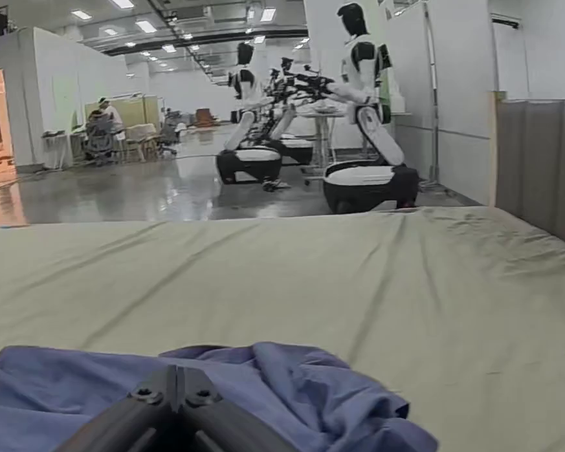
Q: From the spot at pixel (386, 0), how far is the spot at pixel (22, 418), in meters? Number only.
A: 4.801
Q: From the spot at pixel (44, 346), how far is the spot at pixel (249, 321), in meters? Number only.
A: 0.313
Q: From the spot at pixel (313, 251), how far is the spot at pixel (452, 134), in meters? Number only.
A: 2.810
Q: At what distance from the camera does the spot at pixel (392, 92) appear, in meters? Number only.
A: 3.490
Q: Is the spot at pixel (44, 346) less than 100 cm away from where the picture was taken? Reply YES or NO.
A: YES
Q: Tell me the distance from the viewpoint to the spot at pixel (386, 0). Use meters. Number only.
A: 3.824
